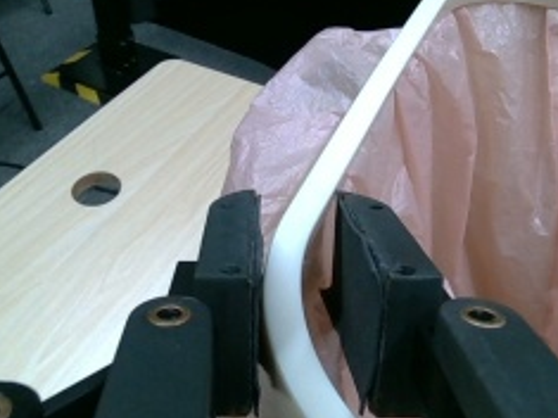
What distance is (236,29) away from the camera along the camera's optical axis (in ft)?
5.045

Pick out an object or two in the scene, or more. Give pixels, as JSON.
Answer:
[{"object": "ring", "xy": [290, 271]}]

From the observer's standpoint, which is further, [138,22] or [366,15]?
[138,22]

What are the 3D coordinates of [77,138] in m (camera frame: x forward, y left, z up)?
(0.564, 0.226, 0.078)

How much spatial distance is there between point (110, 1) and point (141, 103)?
1117 millimetres

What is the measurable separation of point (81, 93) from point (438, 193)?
5.545 feet

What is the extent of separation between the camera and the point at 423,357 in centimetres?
7.3

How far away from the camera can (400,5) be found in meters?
1.218

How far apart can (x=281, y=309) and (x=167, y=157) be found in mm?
495

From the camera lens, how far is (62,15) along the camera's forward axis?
2.011 meters

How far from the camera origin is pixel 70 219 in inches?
19.01

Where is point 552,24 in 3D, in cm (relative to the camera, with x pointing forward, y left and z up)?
(17.0, -8.8, 5.9)

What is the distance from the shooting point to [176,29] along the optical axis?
1.661 meters

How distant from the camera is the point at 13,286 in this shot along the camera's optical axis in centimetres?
42.7

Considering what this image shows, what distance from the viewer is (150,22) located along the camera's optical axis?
5.560 feet

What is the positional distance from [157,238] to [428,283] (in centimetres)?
42.2

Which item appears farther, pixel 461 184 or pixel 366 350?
pixel 461 184

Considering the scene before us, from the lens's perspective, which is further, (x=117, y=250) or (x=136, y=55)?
(x=136, y=55)
